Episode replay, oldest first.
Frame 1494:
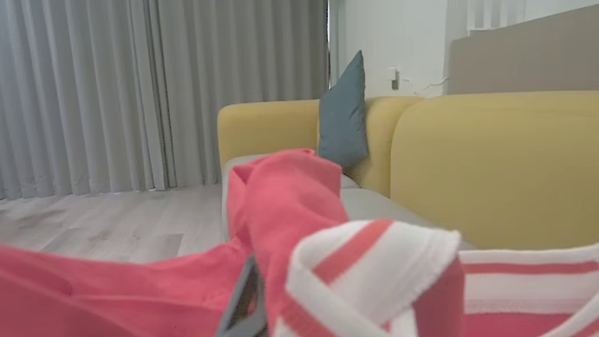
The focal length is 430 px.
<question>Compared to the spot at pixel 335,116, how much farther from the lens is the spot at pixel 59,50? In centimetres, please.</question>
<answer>approximately 136 centimeters</answer>
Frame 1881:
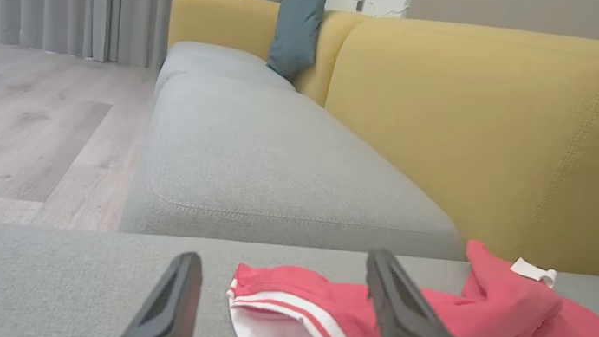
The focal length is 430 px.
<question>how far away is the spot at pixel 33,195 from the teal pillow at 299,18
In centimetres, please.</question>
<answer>approximately 125 centimeters</answer>
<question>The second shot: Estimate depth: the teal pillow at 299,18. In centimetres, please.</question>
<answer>approximately 187 centimeters</answer>
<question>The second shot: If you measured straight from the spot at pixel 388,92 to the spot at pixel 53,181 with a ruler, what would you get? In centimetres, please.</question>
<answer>approximately 102 centimeters</answer>
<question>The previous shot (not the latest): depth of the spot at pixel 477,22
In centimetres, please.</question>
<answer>approximately 175 centimeters</answer>
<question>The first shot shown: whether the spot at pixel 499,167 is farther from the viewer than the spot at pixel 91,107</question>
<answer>no</answer>
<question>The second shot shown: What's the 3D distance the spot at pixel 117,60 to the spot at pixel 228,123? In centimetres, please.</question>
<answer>approximately 294 centimeters</answer>
